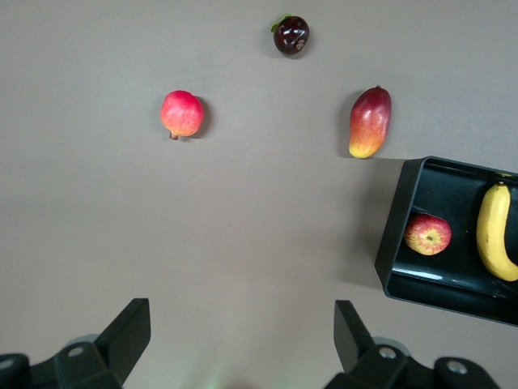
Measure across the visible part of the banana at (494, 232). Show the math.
Real size ≈ 16.3 cm
Edges: (490, 188), (499, 277)
Size in pixels = √((499 - 490)² + (277 - 188)²) = 89 px
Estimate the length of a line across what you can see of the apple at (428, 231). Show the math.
Real size ≈ 7.1 cm
Edges: (421, 254), (434, 215)
Size in pixels = √((434 - 421)² + (254 - 215)²) = 41 px
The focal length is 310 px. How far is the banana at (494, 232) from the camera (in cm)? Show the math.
Depth = focal length · real size / size in pixels = 310 · 16.3 / 89 = 56.8 cm
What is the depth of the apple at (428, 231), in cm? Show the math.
Depth = focal length · real size / size in pixels = 310 · 7.1 / 41 = 53.7 cm
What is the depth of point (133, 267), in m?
0.67
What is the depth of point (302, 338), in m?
0.67
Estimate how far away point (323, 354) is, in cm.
66.7
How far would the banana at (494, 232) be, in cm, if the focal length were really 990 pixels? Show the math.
Depth = focal length · real size / size in pixels = 990 · 16.3 / 89 = 181.3 cm
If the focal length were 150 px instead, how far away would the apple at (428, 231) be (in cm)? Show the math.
Depth = focal length · real size / size in pixels = 150 · 7.1 / 41 = 26.0 cm
